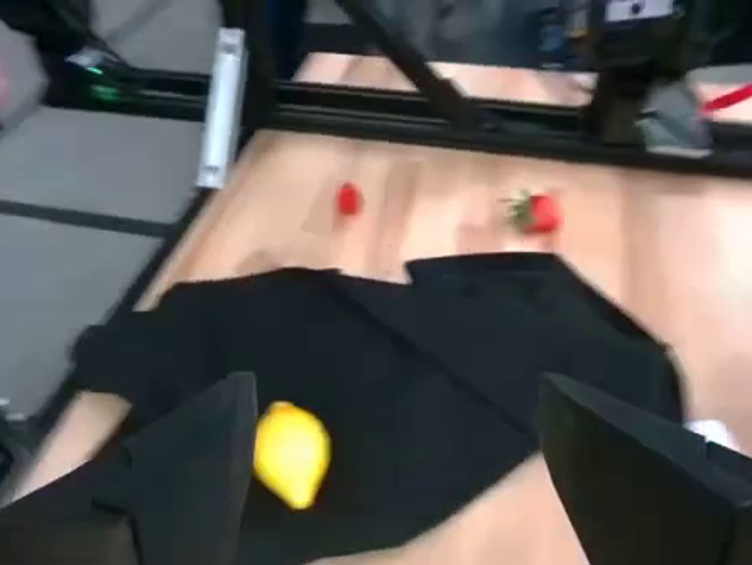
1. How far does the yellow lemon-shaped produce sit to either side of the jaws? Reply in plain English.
The off-center distance of the yellow lemon-shaped produce from the gripper centerline is 4.8 cm to the left.
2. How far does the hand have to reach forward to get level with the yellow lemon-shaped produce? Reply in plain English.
Along the gripper's pointing direction, the yellow lemon-shaped produce lies ahead of the fingertips by 16.3 cm.
